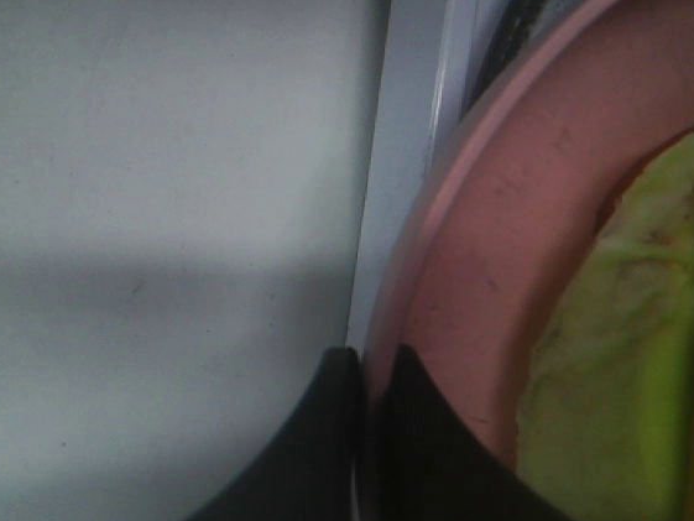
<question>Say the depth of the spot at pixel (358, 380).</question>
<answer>approx. 0.106 m</answer>
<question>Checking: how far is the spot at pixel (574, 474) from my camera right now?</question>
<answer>approx. 0.132 m</answer>
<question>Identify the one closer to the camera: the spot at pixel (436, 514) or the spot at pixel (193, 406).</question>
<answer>the spot at pixel (436, 514)</answer>
